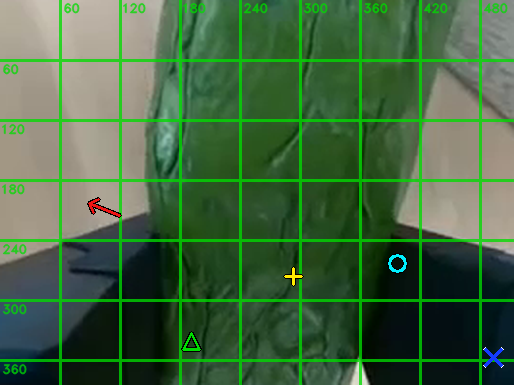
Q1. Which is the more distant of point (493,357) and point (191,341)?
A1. Farther: point (191,341)

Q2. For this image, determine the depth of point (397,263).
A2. The depth is 3.4 inches.

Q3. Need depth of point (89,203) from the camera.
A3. Estimated at 4.6 inches.

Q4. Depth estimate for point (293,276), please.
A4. The depth is 3.4 inches.

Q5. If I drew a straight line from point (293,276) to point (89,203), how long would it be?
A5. Just about 1.9 inches.

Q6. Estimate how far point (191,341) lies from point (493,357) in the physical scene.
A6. approx 1.6 inches

